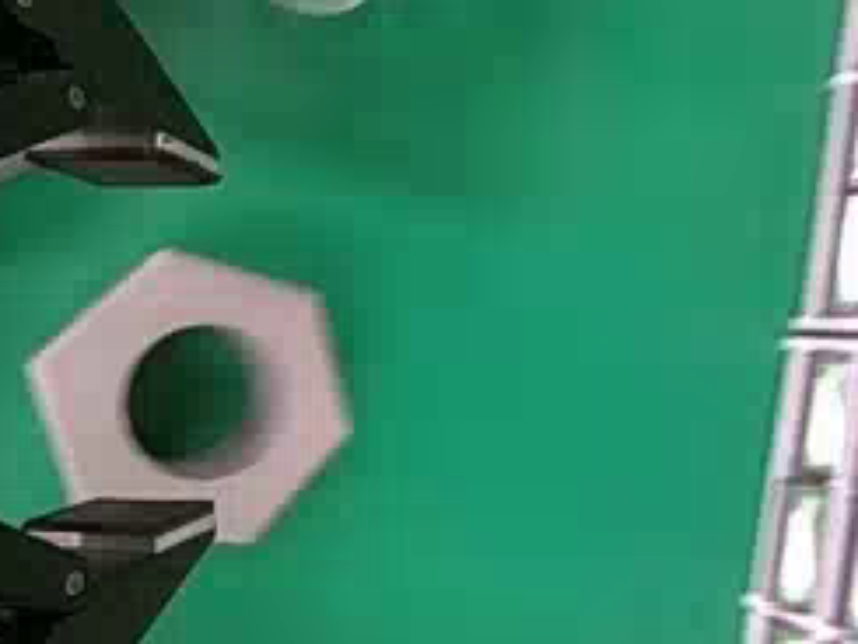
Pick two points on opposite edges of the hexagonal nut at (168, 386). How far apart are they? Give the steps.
Physical size ~ 9.3 cm
Opposite edges: (44, 351), (344, 437)
Size in pixels = sqrt((344 - 44)**2 + (437 - 351)**2) = 312 px
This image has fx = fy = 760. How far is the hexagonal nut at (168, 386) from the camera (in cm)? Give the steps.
Depth = focal length * physical size / size in pixels = 760 * 9.3 / 312 = 22.7 cm
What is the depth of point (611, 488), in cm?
39.8
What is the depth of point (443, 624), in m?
0.345
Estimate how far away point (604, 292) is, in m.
0.391
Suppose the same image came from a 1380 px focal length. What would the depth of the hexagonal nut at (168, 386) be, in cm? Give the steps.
Depth = focal length * physical size / size in pixels = 1380 * 9.3 / 312 = 41.1 cm
